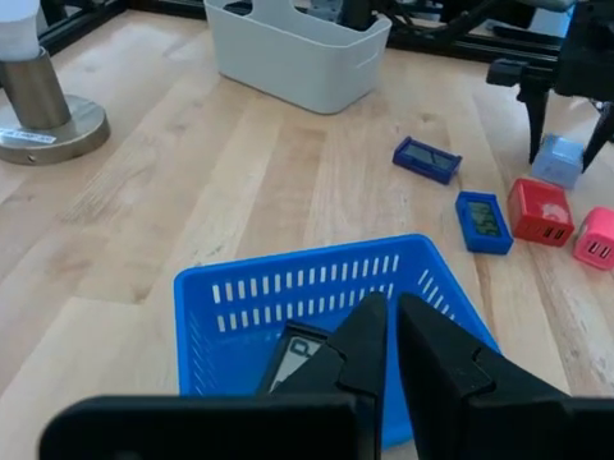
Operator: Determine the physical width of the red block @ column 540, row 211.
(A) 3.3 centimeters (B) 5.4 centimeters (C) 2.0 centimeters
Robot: B
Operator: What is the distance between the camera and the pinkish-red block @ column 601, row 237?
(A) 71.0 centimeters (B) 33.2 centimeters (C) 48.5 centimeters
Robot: B
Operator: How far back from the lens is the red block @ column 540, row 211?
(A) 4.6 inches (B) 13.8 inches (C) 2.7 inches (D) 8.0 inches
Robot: B
